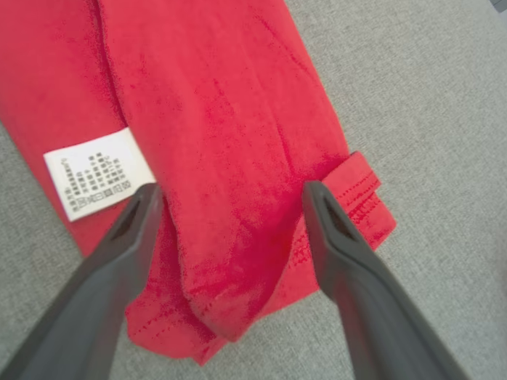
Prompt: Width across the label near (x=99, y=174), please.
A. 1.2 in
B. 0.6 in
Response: A.

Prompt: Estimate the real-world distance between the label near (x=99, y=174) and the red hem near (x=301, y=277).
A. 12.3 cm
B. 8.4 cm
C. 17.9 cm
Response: B.

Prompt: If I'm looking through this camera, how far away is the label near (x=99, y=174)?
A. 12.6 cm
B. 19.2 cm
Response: A.

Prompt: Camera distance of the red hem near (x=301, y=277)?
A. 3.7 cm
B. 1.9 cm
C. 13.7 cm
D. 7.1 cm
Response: C.

